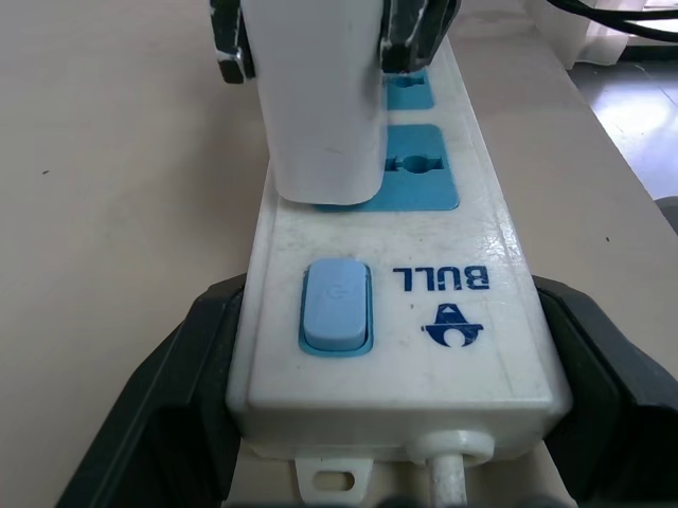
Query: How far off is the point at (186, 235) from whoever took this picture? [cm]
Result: I'd estimate 12.7 centimeters.
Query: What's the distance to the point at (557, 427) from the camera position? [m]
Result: Maybe 0.071 meters.
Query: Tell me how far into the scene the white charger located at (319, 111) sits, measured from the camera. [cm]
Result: I'd say 7.3 centimeters.
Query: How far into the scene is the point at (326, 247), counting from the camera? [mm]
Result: Looks like 88 millimeters.
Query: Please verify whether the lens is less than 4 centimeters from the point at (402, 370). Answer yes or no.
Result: no
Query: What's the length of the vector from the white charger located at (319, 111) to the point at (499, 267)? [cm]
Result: roughly 4.6 centimeters
